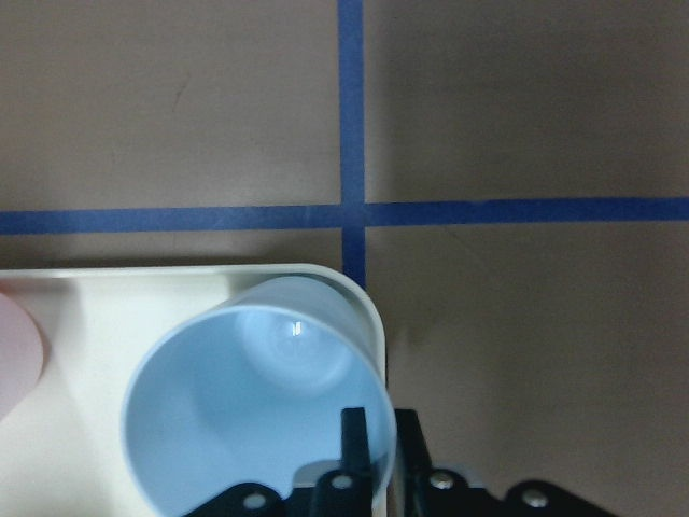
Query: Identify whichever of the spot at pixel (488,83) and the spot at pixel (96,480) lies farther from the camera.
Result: the spot at pixel (96,480)
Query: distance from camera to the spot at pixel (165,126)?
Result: 21 cm
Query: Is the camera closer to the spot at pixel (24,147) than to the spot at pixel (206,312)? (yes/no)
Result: no
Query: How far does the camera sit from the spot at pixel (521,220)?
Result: 21 cm
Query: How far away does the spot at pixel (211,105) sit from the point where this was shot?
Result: 20 cm
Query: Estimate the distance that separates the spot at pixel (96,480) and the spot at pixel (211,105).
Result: 18 cm
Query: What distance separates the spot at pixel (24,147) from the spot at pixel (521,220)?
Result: 21 cm
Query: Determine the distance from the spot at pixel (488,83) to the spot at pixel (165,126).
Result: 13 cm
